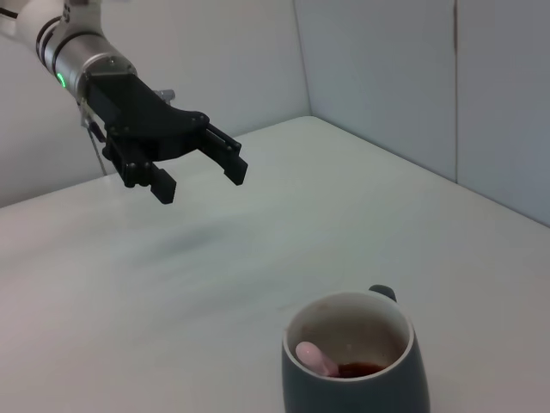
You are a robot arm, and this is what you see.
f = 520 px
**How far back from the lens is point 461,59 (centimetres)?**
56.2 centimetres.

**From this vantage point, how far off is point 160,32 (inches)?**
32.7 inches.

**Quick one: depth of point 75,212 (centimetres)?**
74.8 centimetres.

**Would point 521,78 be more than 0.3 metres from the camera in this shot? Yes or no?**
Yes.

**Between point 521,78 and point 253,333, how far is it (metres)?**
0.344 metres.

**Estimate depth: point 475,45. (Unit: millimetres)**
535 millimetres.

